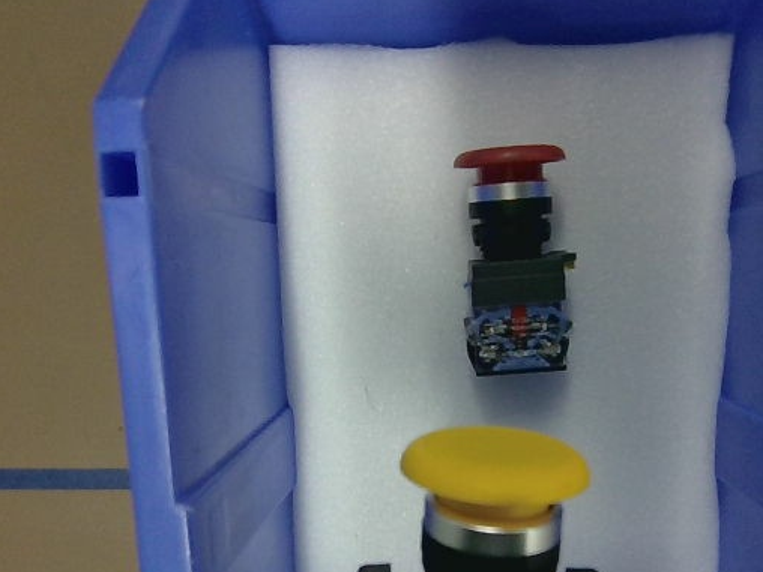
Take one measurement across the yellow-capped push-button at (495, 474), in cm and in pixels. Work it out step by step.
Actual span ≈ 3.8 cm
Edges: (406, 474), (589, 474)
Span in pixels = 589 − 406 = 183 px
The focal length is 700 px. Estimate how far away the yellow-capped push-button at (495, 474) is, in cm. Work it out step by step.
Distance = focal length × actual span ÷ span in pixels = 700 × 3.8 ÷ 183 = 14.5 cm
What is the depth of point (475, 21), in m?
0.249
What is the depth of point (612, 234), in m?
0.264
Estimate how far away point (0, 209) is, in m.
0.297
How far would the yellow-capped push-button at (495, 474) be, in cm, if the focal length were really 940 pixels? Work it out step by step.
Distance = focal length × actual span ÷ span in pixels = 940 × 3.8 ÷ 183 = 19.5 cm
